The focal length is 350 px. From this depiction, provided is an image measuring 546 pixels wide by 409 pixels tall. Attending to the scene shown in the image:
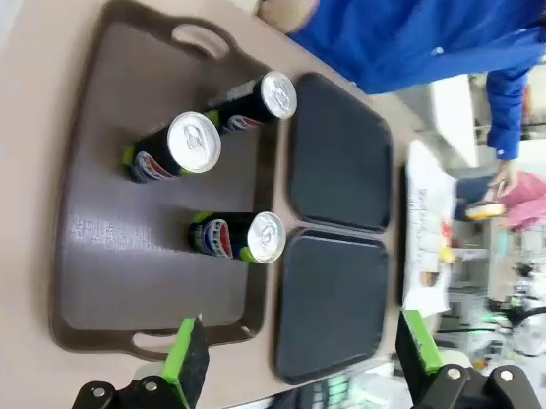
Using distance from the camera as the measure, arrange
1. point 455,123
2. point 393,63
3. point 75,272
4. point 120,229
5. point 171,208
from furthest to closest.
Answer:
point 455,123, point 393,63, point 171,208, point 120,229, point 75,272

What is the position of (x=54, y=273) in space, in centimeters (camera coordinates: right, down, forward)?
(-21.6, 6.5, 30.1)

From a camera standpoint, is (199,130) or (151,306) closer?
(199,130)

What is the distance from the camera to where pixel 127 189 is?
36.7 centimetres

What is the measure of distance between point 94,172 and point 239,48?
25.4cm

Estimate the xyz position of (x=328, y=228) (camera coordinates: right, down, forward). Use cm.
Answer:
(9.8, 4.3, 62.9)

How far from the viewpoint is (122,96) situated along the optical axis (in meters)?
0.360

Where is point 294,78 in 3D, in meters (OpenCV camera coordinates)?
(0.035, -0.215, 0.577)

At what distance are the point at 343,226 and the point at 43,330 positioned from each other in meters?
0.533

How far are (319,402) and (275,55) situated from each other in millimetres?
823

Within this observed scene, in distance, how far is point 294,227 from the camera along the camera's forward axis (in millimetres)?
565

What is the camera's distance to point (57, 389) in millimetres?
294

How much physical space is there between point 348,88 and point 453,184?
615 mm

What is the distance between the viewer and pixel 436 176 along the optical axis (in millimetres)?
969

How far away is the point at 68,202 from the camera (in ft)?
1.047

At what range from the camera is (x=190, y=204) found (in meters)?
0.425

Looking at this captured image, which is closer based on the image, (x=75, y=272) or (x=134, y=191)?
(x=75, y=272)

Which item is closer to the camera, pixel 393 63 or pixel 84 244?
pixel 84 244

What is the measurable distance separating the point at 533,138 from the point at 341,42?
4.602 metres

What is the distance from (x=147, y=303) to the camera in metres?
0.377

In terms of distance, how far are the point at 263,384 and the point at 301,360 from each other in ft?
0.298

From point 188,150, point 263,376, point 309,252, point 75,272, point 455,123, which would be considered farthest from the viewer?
point 455,123

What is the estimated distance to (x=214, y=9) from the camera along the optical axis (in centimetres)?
45.4
